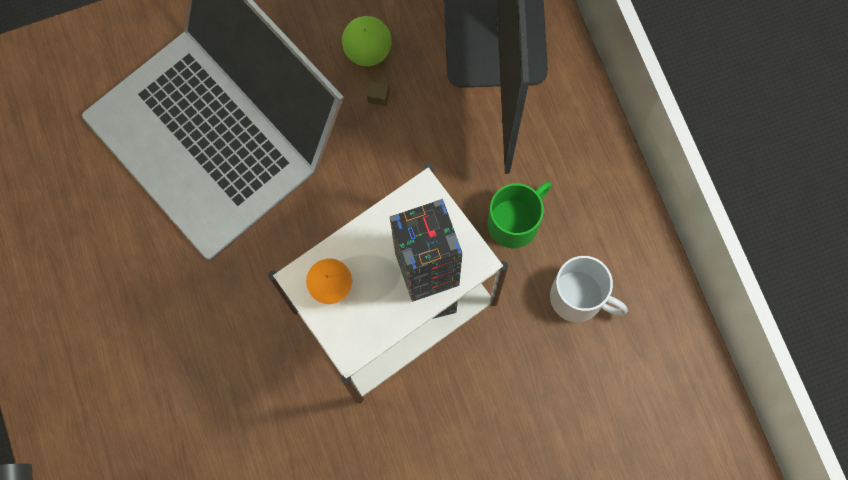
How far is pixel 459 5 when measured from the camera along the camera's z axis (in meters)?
1.91

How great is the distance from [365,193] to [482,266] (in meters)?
0.37

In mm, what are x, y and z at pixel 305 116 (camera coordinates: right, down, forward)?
(-187, -195, 1763)

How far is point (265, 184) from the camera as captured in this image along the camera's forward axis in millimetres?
1835

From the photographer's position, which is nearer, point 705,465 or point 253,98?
point 705,465

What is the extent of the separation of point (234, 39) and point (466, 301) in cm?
56.1

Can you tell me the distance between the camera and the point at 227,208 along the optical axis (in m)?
1.83

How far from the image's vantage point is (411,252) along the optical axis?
4.414 ft

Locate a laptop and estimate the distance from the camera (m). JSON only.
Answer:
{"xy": [220, 122], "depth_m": 1.862}

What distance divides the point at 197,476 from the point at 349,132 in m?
0.61

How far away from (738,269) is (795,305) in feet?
3.37

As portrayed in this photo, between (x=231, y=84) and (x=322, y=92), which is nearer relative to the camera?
(x=322, y=92)

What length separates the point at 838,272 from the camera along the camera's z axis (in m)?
2.59

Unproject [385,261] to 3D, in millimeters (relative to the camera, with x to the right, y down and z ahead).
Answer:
(-53, 30, 1544)

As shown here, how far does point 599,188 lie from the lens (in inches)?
72.42

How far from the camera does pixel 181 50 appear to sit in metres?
1.90

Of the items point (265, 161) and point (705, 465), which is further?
point (265, 161)

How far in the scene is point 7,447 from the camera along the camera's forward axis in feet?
8.26

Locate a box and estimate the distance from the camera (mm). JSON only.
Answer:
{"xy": [427, 249], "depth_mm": 1346}
